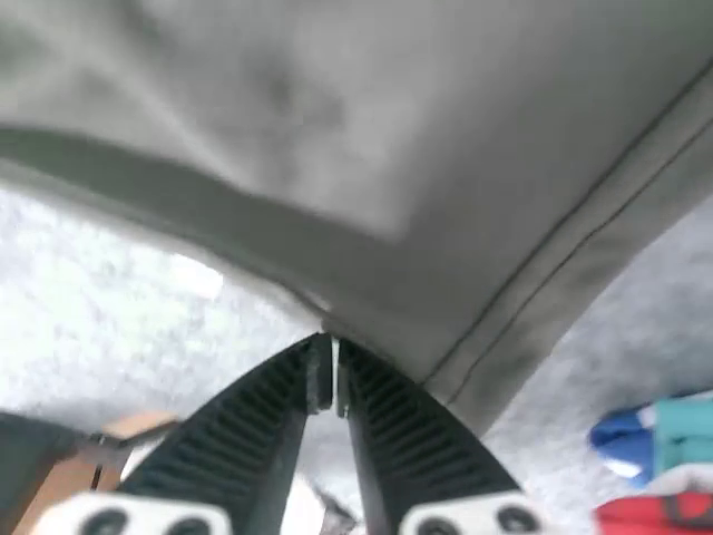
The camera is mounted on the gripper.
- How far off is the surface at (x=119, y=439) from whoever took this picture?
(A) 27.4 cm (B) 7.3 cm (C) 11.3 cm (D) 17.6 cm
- (A)
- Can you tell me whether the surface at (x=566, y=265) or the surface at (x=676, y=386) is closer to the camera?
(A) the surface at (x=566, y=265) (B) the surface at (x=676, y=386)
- (A)
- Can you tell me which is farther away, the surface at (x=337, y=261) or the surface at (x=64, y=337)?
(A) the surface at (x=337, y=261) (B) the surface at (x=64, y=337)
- (B)
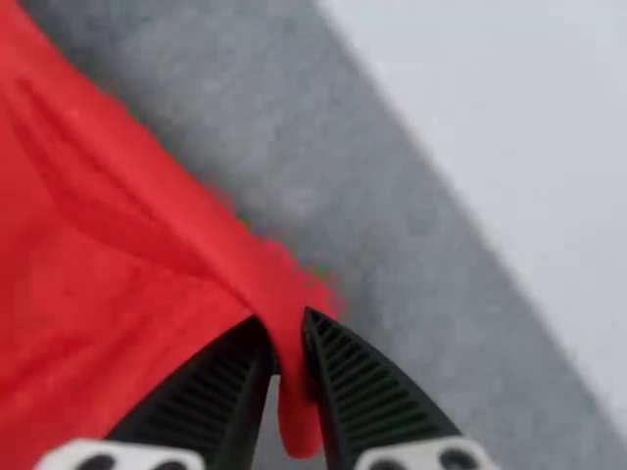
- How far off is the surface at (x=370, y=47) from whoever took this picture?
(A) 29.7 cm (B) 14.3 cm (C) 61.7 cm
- (A)
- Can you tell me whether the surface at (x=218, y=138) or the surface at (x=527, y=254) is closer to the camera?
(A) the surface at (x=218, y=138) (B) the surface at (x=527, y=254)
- (A)
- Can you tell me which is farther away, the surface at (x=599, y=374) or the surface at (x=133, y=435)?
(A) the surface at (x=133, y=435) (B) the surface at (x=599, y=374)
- (B)
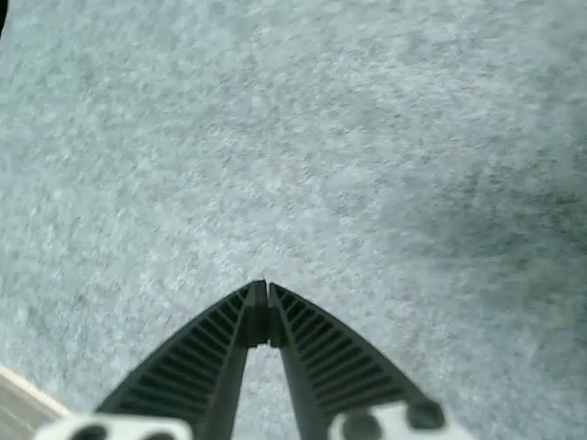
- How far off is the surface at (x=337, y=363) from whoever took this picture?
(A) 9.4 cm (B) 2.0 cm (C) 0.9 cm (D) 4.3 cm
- (A)
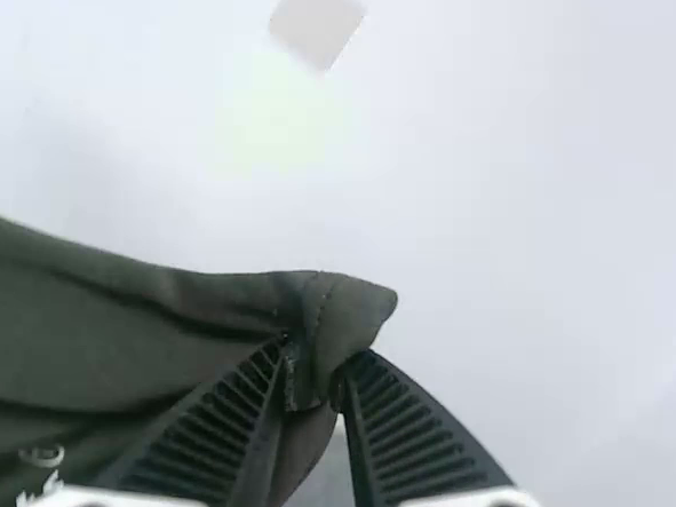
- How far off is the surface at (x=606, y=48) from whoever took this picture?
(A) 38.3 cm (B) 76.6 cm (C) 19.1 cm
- (A)
